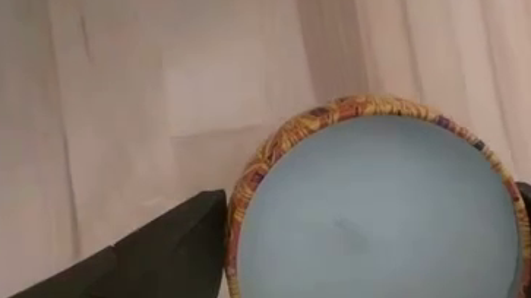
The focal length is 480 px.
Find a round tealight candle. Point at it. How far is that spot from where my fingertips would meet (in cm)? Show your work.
Where the fingertips would meet: at (367, 206), depth ≈ 10.9 cm
Round tealight candle: at (379, 241), depth ≈ 9.4 cm
Ahead = object depth - fingertip depth = 9.4 - 10.9 = -1.5 cm
Right of the fingertips ≈ 0.1 cm
Down from the fingertips ≈ 0.5 cm
Distance = √(ahead² + right² + down²) = √((-1.5)² + 0.1² + 0.5²) = 1.6 cm
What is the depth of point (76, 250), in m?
0.209
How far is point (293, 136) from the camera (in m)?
0.090
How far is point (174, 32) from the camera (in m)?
0.216
